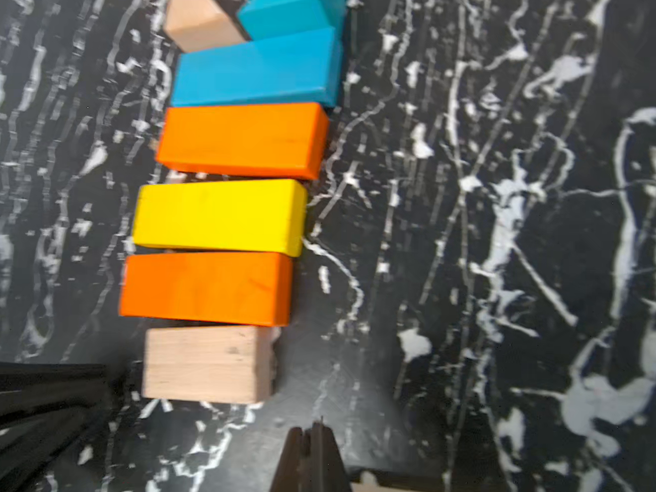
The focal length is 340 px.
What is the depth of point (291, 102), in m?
0.16
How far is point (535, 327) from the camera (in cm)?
11.5
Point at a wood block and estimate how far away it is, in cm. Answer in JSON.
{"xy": [265, 140], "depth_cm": 15.4}
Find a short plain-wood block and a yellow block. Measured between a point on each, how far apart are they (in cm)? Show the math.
Short plain-wood block: at (198, 24), depth ~ 16.7 cm
Yellow block: at (222, 215), depth ~ 15.3 cm
Gap across the image ~ 9.0 cm
Depth gap = 16.7 - 15.3 = 1.4 cm
Straight-line distance = sqrt(gap across the image**2 + depth gap**2) = sqrt(9.0**2 + 1.4**2) = 9.1 cm
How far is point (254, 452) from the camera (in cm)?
14.4
